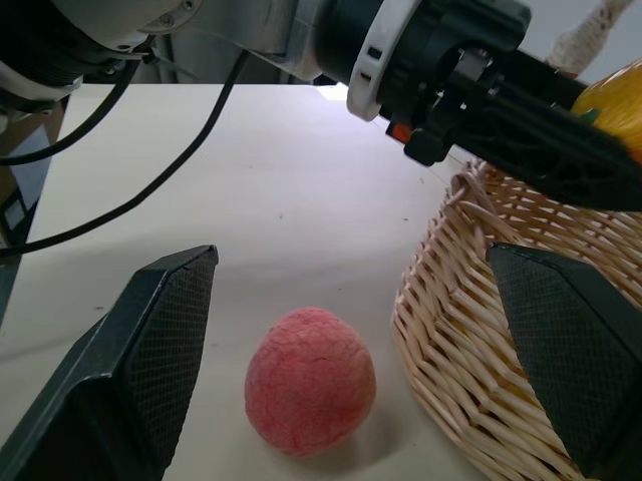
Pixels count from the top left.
> Please work out how wide the peach at (x=309, y=381) is. In millimetres, please. Just the number.
54
> distance from camera to the peach at (x=309, y=381) in millimetres? Just the number.
161
